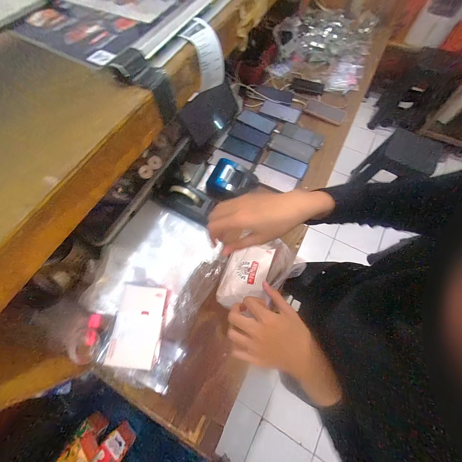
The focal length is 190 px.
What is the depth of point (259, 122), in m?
0.815
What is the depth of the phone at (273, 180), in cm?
72.4
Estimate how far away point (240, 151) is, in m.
0.773
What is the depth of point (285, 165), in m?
0.743
